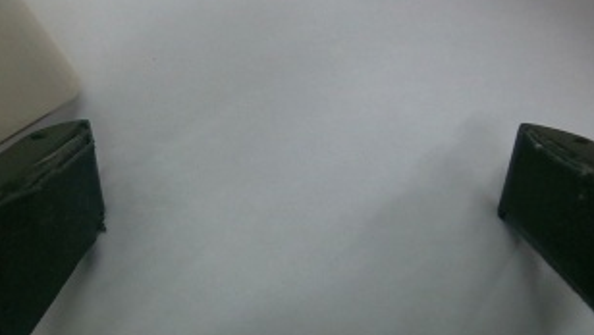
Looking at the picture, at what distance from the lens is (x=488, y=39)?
121 millimetres

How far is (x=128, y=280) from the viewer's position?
86 millimetres

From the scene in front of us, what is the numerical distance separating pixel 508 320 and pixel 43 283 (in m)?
0.091

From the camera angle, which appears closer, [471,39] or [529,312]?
[529,312]

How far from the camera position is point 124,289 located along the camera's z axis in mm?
86

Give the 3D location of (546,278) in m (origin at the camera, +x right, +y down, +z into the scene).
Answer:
(0.051, 0.023, 0.090)

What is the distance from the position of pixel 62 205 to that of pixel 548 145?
85mm

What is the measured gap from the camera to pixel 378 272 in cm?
9.4

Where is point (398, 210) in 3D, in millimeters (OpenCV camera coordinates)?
(23, 10, 100)

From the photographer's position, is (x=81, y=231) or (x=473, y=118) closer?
(x=81, y=231)

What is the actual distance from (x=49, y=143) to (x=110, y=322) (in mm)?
39

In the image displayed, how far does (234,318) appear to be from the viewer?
87 millimetres

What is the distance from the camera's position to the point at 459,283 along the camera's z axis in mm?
95

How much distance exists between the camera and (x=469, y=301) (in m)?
0.094

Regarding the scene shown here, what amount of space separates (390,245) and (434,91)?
0.044 m

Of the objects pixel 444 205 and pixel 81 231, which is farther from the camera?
pixel 444 205

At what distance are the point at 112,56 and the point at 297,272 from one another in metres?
0.073

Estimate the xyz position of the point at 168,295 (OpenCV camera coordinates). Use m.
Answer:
(-0.027, 0.027, 0.088)

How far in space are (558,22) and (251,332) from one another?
0.123 meters

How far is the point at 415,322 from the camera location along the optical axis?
9.1cm

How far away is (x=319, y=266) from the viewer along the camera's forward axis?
93 millimetres
